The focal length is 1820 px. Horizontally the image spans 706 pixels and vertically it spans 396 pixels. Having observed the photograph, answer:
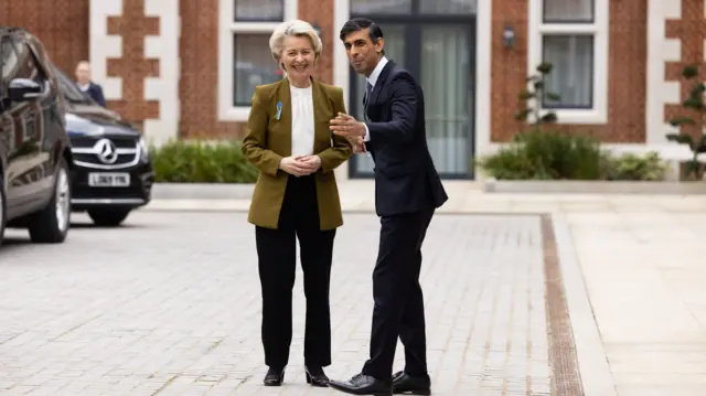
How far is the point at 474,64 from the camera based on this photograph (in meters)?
28.7

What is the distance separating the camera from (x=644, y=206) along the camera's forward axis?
23.0 m

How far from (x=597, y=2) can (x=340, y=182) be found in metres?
4.84

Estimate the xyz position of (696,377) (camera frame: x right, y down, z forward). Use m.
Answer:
(1.67, 0.87, 8.84)

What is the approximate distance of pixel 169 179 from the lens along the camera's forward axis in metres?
25.5

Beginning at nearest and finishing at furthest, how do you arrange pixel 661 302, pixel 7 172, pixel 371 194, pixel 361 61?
pixel 361 61 → pixel 661 302 → pixel 7 172 → pixel 371 194

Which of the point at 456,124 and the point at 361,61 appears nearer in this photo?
the point at 361,61

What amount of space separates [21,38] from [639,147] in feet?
42.9

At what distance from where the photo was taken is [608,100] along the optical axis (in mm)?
28109

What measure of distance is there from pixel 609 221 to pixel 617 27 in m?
8.24

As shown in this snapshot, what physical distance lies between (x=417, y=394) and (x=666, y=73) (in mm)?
20031

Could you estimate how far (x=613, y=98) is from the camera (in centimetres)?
2814

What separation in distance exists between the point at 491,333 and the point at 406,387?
2336mm

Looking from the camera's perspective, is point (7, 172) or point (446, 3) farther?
point (446, 3)

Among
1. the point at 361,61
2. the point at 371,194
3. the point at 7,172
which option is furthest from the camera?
the point at 371,194

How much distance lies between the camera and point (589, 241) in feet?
58.0

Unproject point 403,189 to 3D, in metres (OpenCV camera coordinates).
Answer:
(0.22, -0.04, 8.02)

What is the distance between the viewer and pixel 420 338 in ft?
27.4

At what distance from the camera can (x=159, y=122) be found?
2848 centimetres

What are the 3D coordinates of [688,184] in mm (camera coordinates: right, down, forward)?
(4782, -188, 25906)

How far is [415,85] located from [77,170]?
11436 mm

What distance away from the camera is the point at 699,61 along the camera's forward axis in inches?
1091
